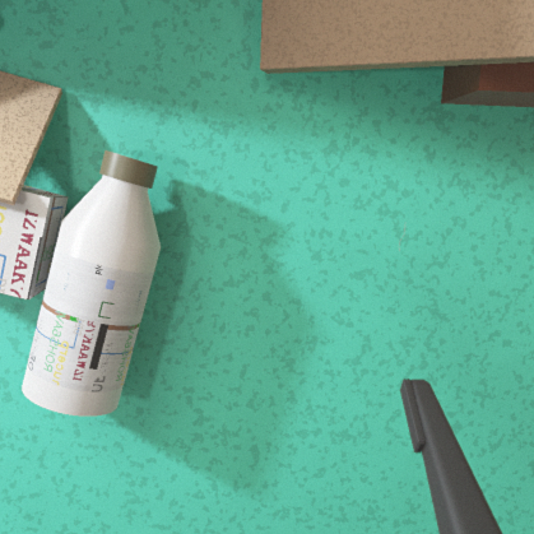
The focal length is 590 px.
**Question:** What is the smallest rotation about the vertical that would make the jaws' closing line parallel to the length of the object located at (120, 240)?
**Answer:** Roughly 74°

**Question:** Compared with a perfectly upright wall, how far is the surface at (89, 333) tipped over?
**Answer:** Roughly 80°

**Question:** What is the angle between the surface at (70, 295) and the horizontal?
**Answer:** Roughly 21°

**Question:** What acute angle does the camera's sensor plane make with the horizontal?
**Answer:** Roughly 10°

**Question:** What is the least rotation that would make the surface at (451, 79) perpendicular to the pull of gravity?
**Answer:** Roughly 90°

